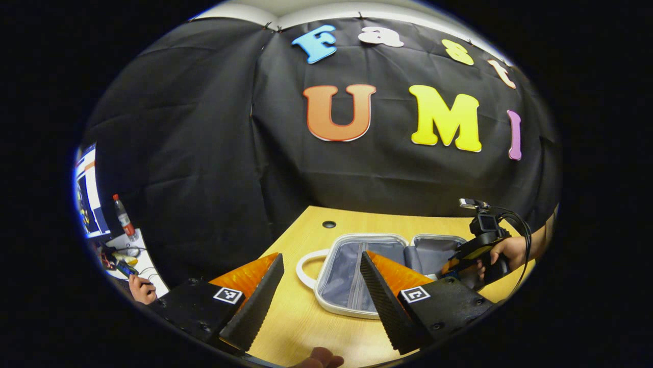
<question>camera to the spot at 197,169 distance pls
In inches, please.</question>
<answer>around 21.7 in</answer>
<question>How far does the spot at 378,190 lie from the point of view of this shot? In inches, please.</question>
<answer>around 27.1 in</answer>
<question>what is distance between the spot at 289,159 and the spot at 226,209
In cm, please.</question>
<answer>around 42.8 cm</answer>
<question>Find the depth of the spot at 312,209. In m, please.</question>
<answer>around 0.747 m</answer>
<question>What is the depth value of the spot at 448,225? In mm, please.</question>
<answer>around 530 mm</answer>
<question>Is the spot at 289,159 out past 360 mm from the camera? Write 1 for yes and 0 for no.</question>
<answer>1</answer>
